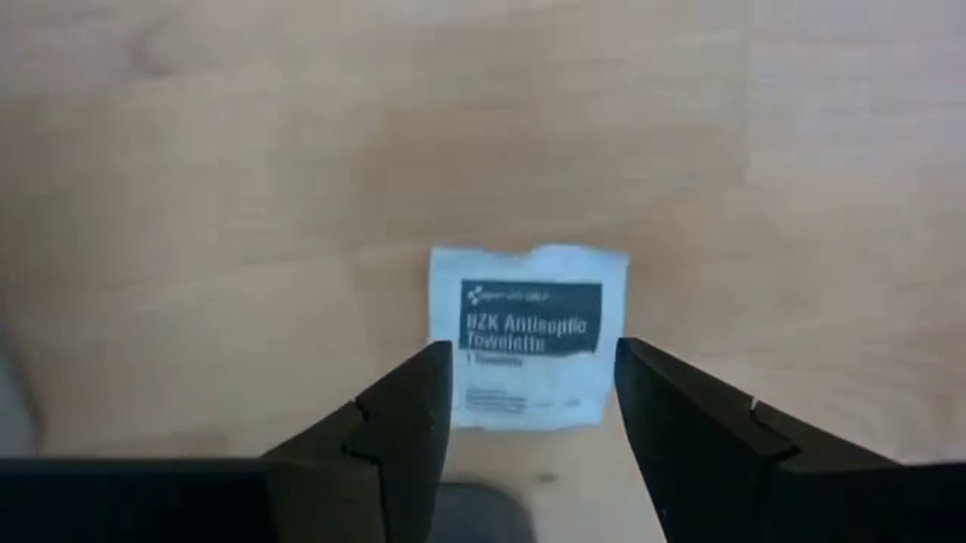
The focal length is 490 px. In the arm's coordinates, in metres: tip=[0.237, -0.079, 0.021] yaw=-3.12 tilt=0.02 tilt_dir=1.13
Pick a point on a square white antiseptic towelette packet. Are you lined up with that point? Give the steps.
Square white antiseptic towelette packet: at (524, 308)
Going straight down, the gripper lands at: (527, 314)
Gap right in the picture ≈ -0.001 m
Gap up in the picture ≈ 0.002 m
Picture right, in the arm's axes = (cos(yaw), sin(yaw)) = (cos(-3.12), sin(-3.12)) = (-1.000, -0.022)
Picture up, in the arm's axes = (-sin(yaw), cos(yaw)) = (0.022, -1.000)
Move = gap right × picture right + gap up × picture up = -0.001 × (-1.000, -0.022) + 0.002 × (0.022, -1.000) = (0.001, -0.002) m
Goal = tip + move = (0.237, -0.079) + (0.001, -0.002) = (0.238, -0.081) m
Length of the move = √(0.001² + (-0.002)²) = 0.002 m
Lined up (within 0.02 m)? 0.002 < 0.02, so yes
